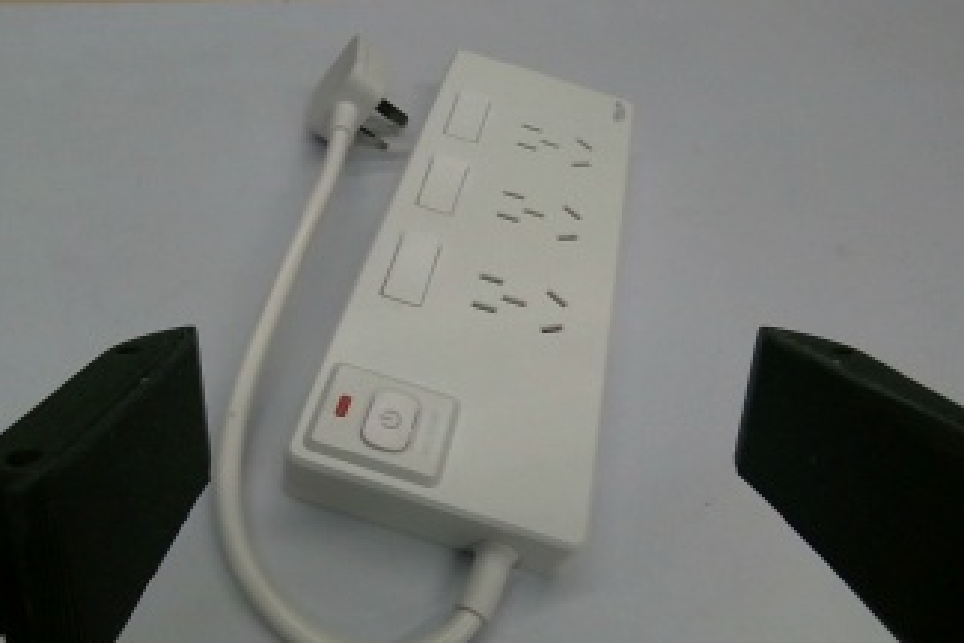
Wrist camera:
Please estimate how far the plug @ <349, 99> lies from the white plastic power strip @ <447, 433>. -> About 5.8 inches
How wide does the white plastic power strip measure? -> About 3.3 inches
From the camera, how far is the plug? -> About 10.1 inches
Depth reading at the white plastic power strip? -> About 7.3 inches
